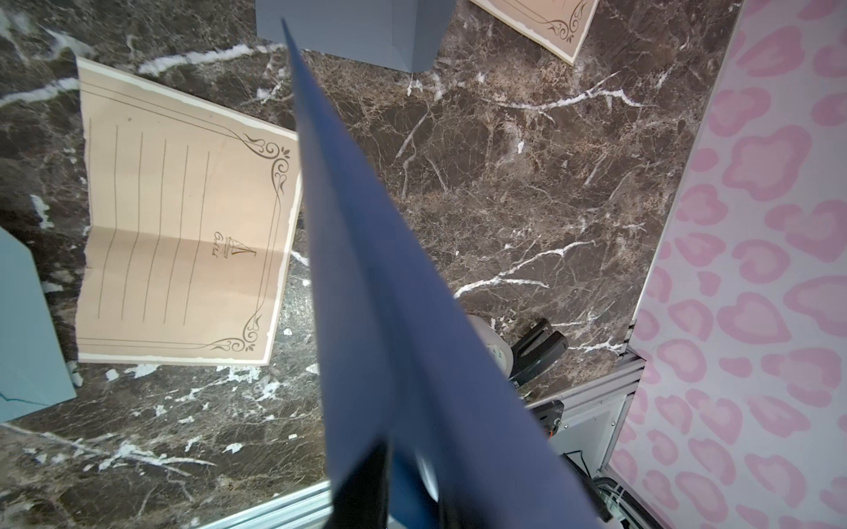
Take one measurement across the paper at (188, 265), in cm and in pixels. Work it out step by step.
True span ~ 18.4 cm
Opposite edges: (188, 363), (189, 96)
Span in the image = sqrt((189 - 188)**2 + (363 - 96)**2) = 267 px
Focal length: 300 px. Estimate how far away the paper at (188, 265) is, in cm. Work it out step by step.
Distance = focal length * true span / span in the image = 300 * 18.4 / 267 = 20.7 cm
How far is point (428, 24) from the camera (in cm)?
22.6
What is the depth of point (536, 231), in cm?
34.9
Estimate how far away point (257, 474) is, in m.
0.320
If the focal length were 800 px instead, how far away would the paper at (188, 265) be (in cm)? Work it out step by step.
Distance = focal length * true span / span in the image = 800 * 18.4 / 267 = 55.1 cm
